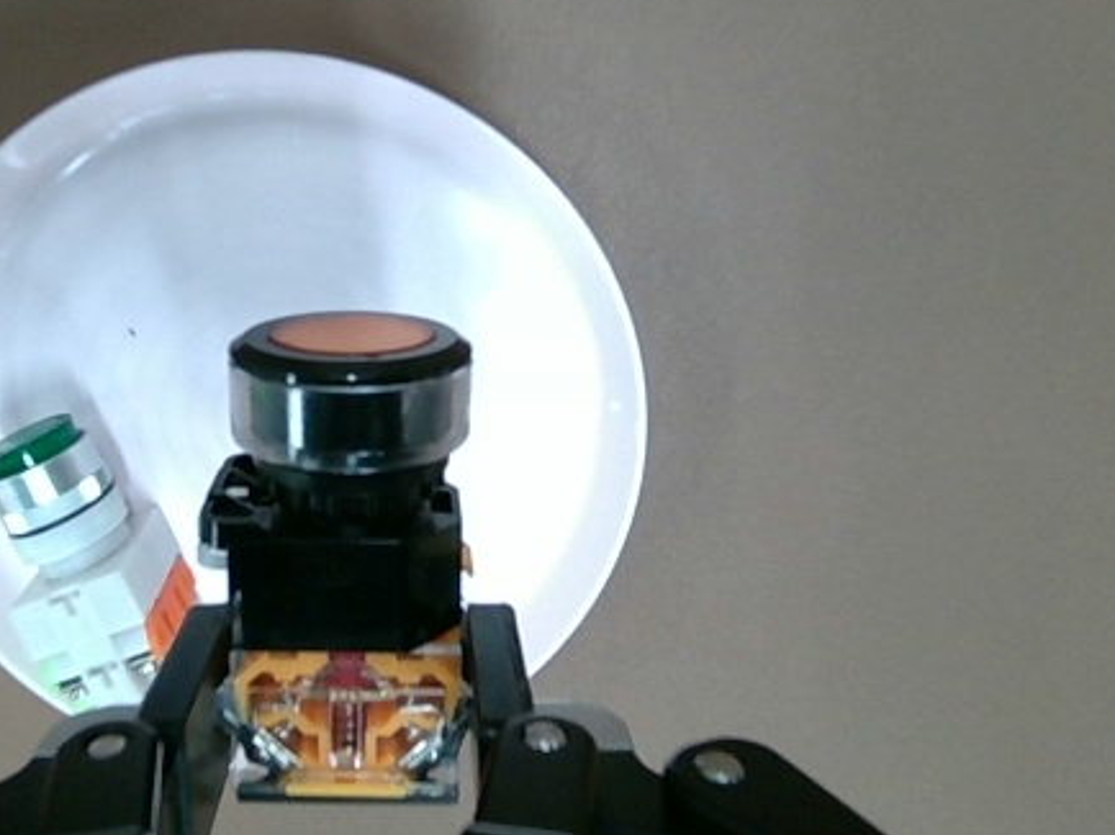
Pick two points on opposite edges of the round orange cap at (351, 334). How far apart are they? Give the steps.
Real span ≈ 2.4 cm
Opposite edges: (271, 334), (432, 334)
Span in the image = 432 - 271 = 161 px
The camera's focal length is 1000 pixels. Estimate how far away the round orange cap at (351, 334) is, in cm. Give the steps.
Depth = focal length · real span / span in the image = 1000 · 2.4 / 161 = 14.9 cm
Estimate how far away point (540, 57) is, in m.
0.24
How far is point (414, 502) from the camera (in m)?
0.14
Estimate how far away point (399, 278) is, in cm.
24.6
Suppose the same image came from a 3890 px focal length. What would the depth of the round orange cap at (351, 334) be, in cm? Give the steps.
Depth = focal length · real span / span in the image = 3890 · 2.4 / 161 = 58.0 cm
